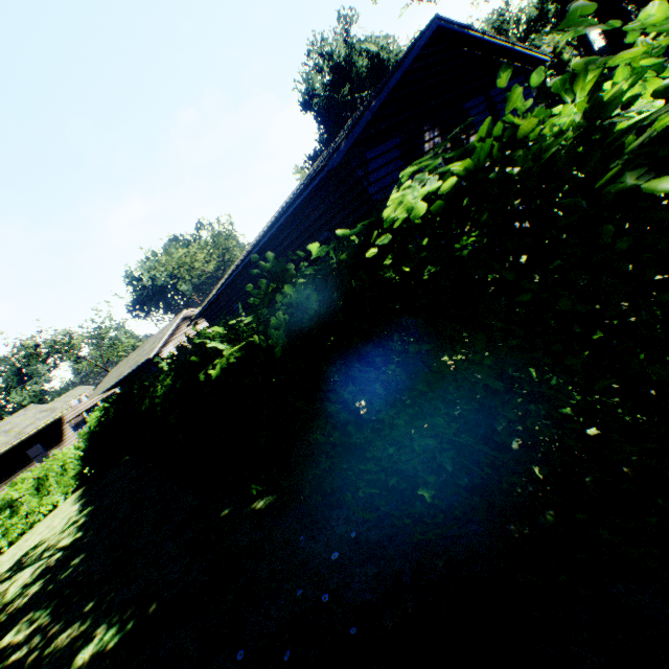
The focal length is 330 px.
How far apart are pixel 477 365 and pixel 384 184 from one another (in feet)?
24.2

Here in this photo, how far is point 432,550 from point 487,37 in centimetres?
1426

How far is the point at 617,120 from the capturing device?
1.13m

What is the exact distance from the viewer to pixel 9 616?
8.41m

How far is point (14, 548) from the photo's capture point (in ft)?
50.2

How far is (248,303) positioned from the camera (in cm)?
1727

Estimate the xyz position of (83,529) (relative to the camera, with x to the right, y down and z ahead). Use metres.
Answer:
(-8.51, 6.60, 11.33)

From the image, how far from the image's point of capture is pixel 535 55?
12.3m

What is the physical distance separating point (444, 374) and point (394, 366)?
14.4 inches

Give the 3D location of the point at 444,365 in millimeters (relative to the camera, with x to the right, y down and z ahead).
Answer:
(752, 210, 2281)

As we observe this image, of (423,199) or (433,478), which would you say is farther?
(433,478)

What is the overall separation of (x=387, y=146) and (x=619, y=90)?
8.42m

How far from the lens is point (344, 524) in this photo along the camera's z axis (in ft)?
14.3

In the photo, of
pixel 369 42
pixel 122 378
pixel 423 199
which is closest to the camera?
pixel 423 199

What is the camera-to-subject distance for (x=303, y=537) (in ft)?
15.1

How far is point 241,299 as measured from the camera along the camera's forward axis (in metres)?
17.5

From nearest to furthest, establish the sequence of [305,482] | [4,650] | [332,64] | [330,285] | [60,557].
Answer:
[330,285] → [305,482] → [4,650] → [60,557] → [332,64]

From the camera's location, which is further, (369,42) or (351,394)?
(369,42)

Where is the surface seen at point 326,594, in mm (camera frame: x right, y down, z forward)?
(-83, 2762, 3557)

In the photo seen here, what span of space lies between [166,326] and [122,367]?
9.37 m

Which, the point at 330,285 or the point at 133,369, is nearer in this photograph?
the point at 330,285

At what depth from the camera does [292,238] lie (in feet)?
36.8

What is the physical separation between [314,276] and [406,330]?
98cm
